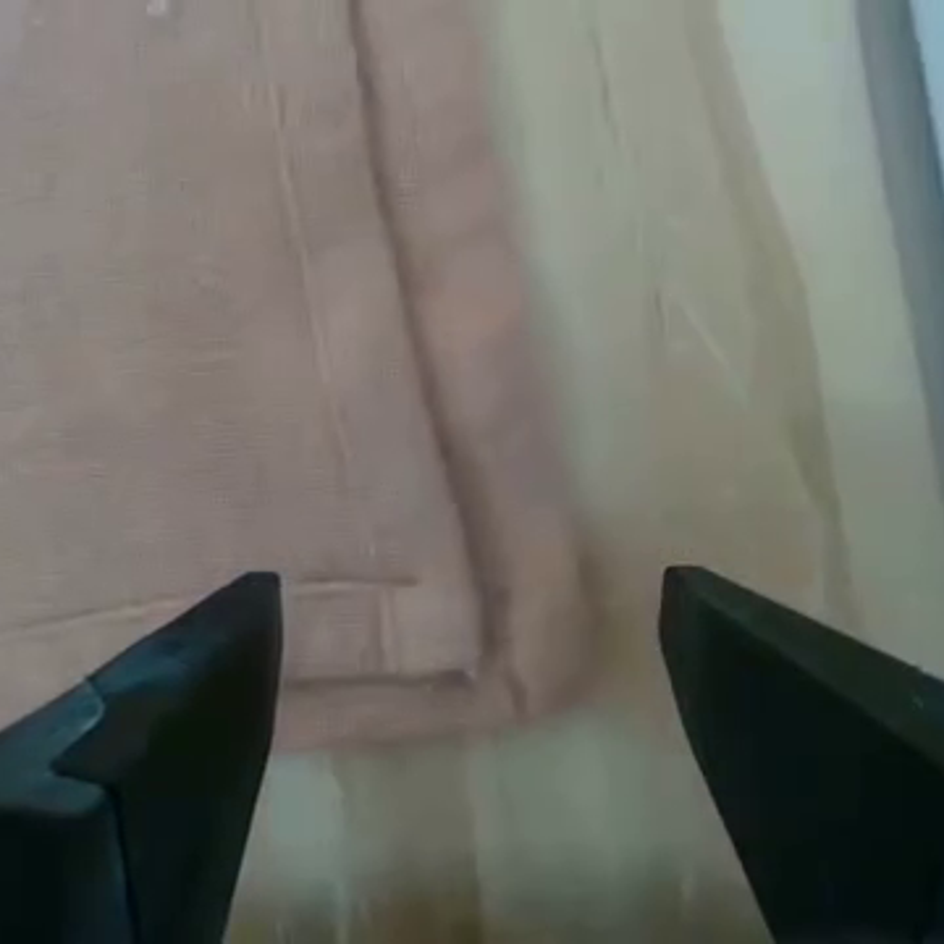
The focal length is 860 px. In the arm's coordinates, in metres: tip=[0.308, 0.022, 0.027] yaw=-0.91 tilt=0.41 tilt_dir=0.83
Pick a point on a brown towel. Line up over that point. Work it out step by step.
Brown towel: at (22, 260)
Where the gripper would land: (478, 592)
Error right in the picture ≈ -0.078 m
Error up in the picture ≈ 0.057 m
Picture right, in the arm's axes = (cos(yaw), sin(yaw)) = (cos(-0.91), sin(-0.91)) = (0.614, -0.790)
Picture up, in the arm's axes = (-sin(yaw), cos(yaw)) = (0.790, 0.614)
Move = error right * picture right + error up * picture up = -0.078 * (0.614, -0.790) + 0.057 * (0.790, 0.614) = (-0.003, 0.097) m
Goal = tip + move = (0.308, 0.022) + (-0.003, 0.097) = (0.305, 0.119) m
Distance to move = sqrt((-0.003)^2 + 0.097^2) = 0.097 m
Already lined up (within 0.02 m)? 0.097 >= 0.02, so no
